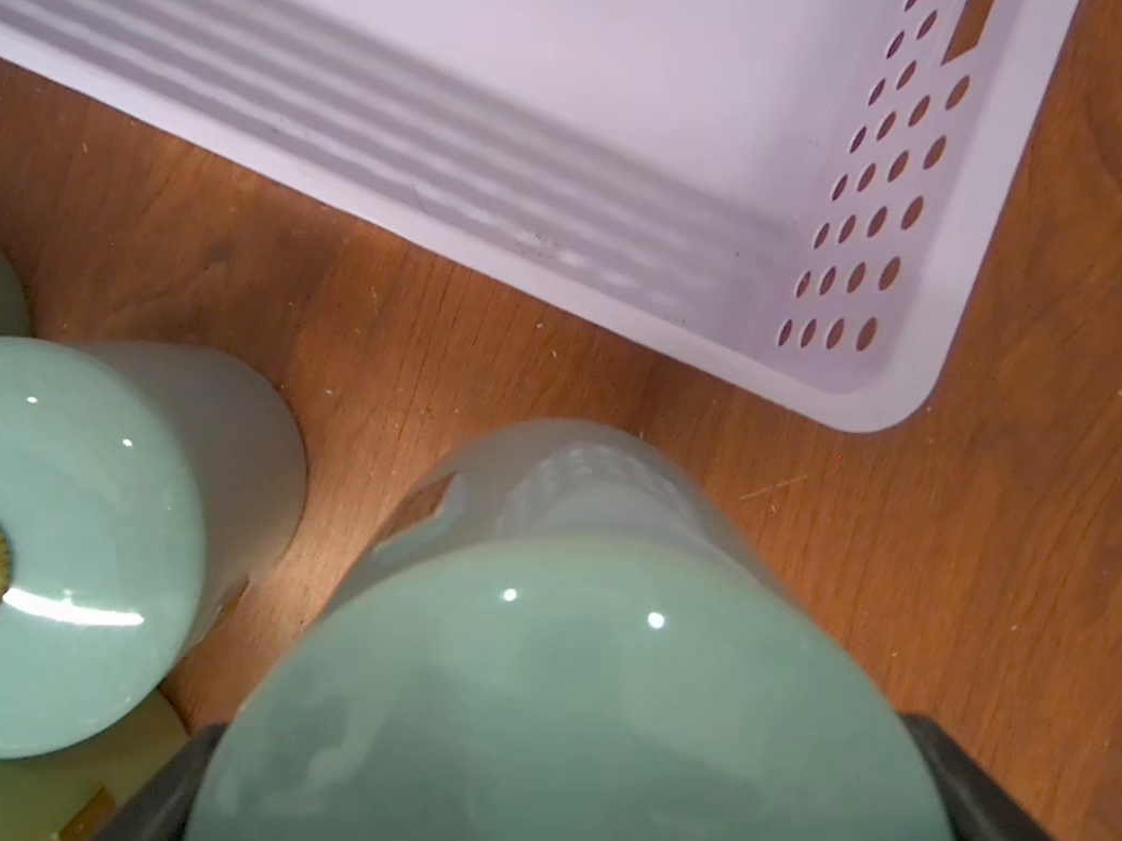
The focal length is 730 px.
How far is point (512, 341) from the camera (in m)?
0.235
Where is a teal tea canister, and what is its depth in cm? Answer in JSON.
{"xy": [561, 784], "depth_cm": 6.1}
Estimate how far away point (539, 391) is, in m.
0.236
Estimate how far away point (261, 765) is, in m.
0.065
